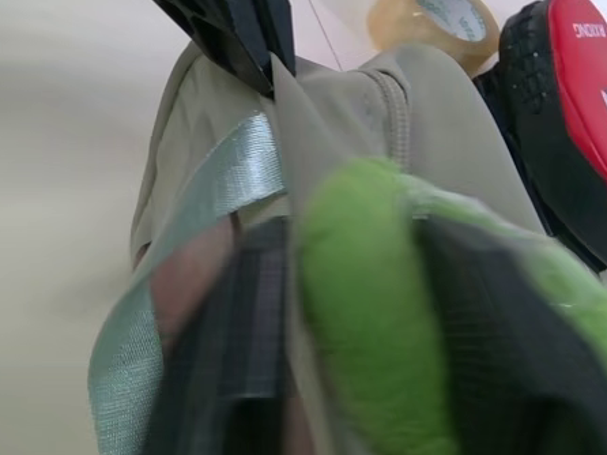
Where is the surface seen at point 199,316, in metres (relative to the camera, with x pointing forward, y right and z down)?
(0.077, -0.015, 0.013)

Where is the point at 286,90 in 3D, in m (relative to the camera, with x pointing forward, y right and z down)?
(0.121, -0.004, -0.031)

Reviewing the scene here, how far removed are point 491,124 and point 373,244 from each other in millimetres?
85

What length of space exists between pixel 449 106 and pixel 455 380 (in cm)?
9.4

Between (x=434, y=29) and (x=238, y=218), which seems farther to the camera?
(x=434, y=29)

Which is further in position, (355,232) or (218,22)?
(218,22)

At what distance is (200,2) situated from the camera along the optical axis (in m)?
0.132

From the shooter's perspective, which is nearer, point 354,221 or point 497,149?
point 354,221

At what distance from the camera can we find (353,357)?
8.5 centimetres

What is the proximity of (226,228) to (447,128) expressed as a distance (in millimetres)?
70

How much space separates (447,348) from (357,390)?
15 millimetres

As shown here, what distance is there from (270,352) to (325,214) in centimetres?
3.3

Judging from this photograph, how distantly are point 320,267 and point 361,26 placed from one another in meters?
0.392

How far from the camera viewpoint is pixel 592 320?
0.286 ft

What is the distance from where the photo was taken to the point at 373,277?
3.46 inches

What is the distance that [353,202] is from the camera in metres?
0.094

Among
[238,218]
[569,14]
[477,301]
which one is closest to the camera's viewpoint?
[477,301]

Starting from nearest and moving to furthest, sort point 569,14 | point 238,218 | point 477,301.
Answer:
point 477,301 < point 238,218 < point 569,14

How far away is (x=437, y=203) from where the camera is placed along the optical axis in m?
0.100

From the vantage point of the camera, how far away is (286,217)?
106mm

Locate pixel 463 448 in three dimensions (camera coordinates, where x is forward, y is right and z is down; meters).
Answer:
(0.076, 0.022, 0.031)

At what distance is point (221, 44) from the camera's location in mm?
139

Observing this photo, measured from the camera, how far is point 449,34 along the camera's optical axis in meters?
0.401
